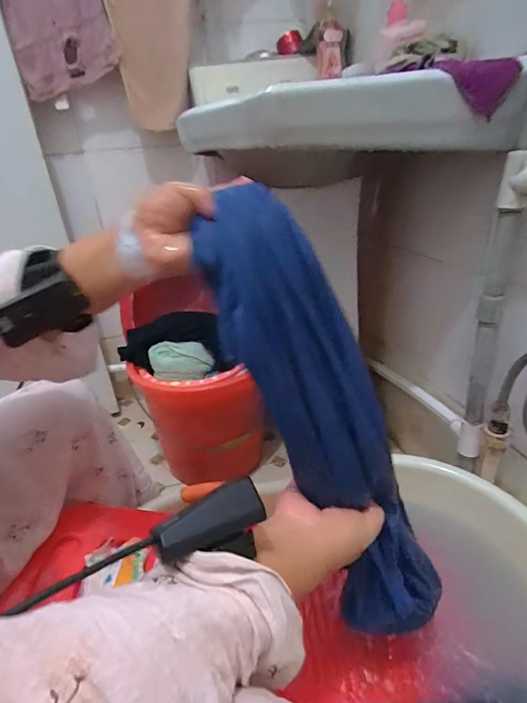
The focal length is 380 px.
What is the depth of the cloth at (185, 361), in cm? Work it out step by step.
Opposite edges: (149, 361), (215, 361)
Actual size ≈ 12.9 cm
Size in the image = 215 - 149 = 66 px
Distance from the camera = focal length × actual size / size in the image = 380 × 12.9 / 66 = 74.3 cm
